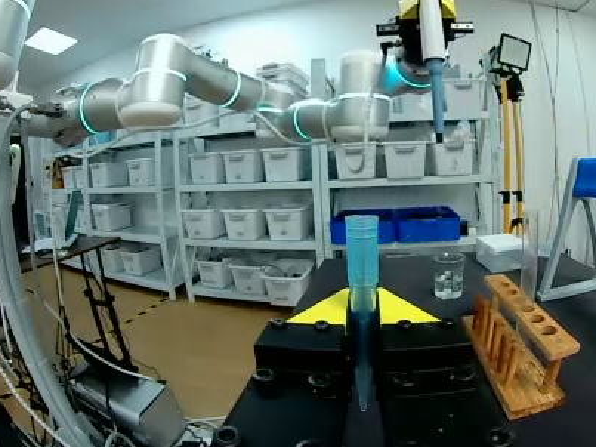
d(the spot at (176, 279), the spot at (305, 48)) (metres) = 2.34
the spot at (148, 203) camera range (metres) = 3.08
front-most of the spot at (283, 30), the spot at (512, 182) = spot at (512, 182)
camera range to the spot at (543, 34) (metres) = 1.80
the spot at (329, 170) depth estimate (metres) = 2.14
